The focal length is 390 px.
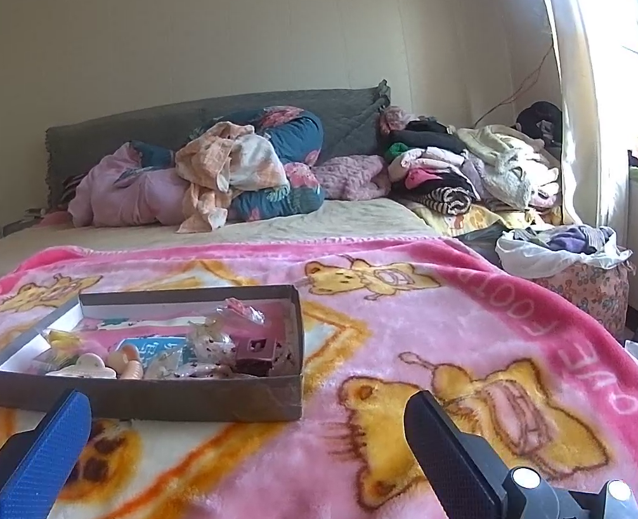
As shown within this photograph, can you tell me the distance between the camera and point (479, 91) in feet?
7.50

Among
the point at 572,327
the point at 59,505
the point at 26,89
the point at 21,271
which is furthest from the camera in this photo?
the point at 26,89

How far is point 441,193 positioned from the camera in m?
1.62

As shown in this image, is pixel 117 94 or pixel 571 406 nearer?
pixel 571 406

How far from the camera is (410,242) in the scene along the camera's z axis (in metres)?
0.79

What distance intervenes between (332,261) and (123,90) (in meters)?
2.24

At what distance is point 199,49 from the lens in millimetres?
2143

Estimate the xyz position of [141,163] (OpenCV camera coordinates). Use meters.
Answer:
(-0.941, -0.540, 1.918)

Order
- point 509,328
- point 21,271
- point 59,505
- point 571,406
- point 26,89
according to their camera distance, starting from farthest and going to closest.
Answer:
point 26,89 > point 21,271 > point 509,328 > point 571,406 > point 59,505

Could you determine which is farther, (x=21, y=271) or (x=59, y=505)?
(x=21, y=271)

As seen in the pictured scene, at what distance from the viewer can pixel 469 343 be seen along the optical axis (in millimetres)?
389

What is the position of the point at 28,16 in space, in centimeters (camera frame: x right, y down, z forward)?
(-207.3, -196.0, 191.4)

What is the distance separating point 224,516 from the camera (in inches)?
7.33

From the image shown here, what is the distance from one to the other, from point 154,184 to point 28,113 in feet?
6.07

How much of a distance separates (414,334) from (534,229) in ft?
4.61

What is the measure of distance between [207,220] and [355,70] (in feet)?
5.22

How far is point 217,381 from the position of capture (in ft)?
0.87

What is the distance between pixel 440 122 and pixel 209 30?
5.164ft

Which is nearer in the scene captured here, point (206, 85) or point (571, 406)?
point (571, 406)

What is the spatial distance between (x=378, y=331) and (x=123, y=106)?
2459 millimetres

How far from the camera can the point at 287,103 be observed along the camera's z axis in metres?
2.14

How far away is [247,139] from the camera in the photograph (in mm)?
1348

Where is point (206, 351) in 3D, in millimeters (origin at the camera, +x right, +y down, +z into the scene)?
(-98, 81, 327)
